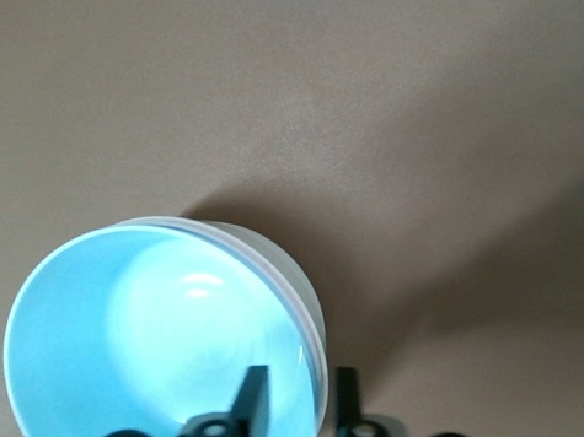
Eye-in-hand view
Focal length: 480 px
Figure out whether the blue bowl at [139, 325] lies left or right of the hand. left
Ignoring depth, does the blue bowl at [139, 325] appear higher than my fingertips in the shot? yes
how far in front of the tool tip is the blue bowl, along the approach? 52 mm
